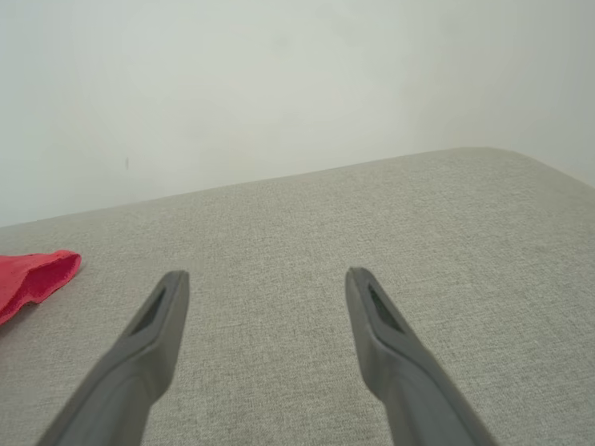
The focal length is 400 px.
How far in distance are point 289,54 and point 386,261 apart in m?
0.394

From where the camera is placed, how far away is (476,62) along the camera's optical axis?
0.600 m

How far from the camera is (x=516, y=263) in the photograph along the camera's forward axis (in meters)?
0.261

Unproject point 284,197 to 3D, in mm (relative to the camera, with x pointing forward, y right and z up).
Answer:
(387, -13, 24)

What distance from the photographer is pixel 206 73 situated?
55.7 centimetres

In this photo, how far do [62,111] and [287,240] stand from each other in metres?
0.437

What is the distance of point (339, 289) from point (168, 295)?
0.543 ft

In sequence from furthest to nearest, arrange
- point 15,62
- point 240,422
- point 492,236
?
point 15,62
point 492,236
point 240,422

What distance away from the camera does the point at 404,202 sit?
1.145 feet

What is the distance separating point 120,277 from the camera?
0.281 metres

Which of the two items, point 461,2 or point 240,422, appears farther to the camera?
point 461,2

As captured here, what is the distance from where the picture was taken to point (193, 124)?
1.905 ft

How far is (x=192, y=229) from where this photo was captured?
1.118 ft

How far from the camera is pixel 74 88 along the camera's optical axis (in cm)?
53.9

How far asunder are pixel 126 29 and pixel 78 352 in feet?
1.495

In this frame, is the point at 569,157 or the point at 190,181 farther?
the point at 569,157

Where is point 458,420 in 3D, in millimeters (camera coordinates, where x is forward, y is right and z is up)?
(63, 27, -33)

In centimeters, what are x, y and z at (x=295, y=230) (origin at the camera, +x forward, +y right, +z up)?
(32.1, -0.2, -0.6)

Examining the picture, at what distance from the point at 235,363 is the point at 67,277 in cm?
16.3

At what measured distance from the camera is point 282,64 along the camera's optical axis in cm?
56.7

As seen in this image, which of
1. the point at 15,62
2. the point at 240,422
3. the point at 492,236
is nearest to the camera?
the point at 240,422
